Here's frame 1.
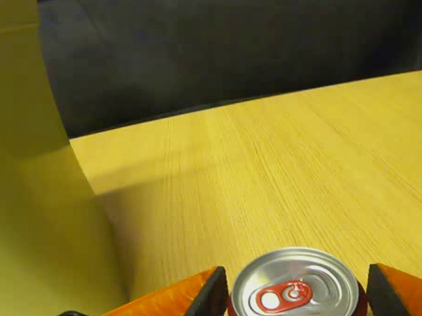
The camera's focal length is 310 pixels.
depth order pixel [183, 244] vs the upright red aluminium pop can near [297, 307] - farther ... pixel [183, 244]
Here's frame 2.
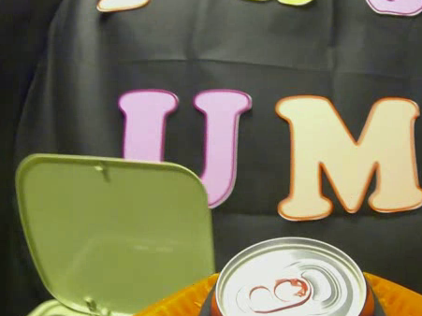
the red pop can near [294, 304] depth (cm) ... 10.1
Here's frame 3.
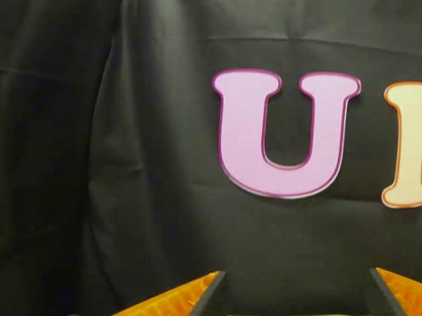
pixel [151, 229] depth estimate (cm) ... 70.4
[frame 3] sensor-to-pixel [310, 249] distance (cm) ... 56.4
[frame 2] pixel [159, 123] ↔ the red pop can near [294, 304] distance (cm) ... 53.5
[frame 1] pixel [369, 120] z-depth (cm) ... 39.6
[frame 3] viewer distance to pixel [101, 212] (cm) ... 73.1
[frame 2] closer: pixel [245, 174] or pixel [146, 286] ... pixel [146, 286]
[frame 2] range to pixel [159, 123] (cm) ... 59.9
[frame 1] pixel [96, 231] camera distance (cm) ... 25.7
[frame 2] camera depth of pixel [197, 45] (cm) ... 59.8
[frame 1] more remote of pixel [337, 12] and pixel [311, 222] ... pixel [337, 12]
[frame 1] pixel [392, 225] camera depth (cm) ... 22.8
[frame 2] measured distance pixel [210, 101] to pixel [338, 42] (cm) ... 31.4
